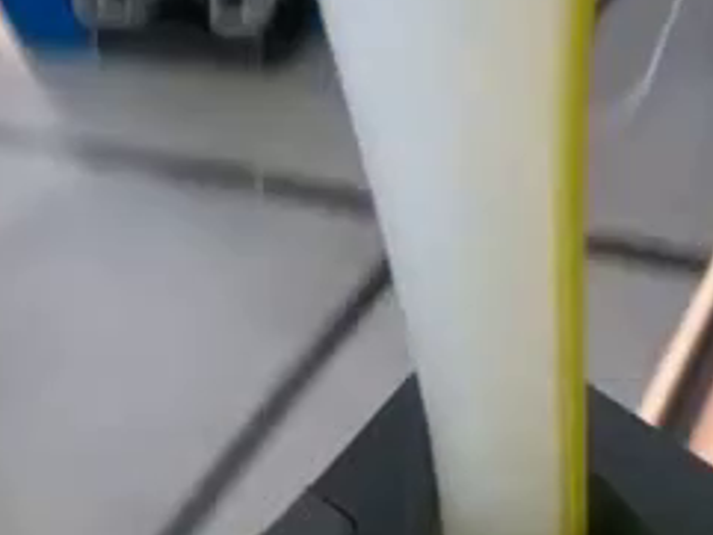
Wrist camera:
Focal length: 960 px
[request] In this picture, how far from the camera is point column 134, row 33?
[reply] 133.4 in
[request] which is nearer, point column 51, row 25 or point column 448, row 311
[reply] point column 448, row 311
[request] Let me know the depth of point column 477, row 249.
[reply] 2.5 in
